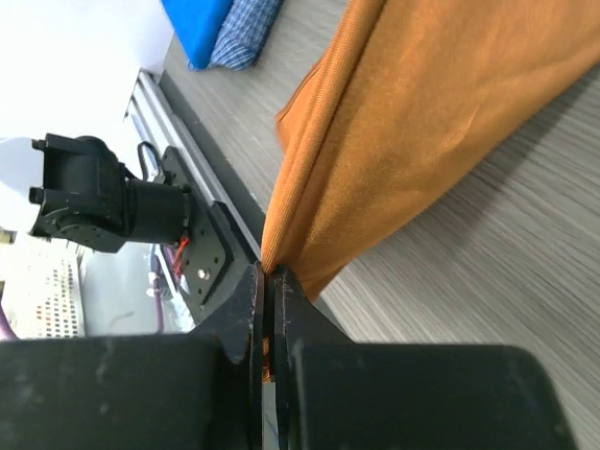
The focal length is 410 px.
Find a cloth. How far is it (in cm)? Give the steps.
Pixel: (249, 21)
Edge pixels: (229, 13), (269, 30)
Apparent size = sqrt((269 - 229)**2 + (30 - 13)**2) = 43 px
Real size ~ 3.8 cm
Depth = focal length * real size / apparent size = 410 * 3.8 / 43 = 36.2 cm
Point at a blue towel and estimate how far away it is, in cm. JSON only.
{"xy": [196, 5], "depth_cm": 37.8}
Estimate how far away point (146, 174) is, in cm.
49.8
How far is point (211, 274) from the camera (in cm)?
37.1
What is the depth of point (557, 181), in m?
0.171
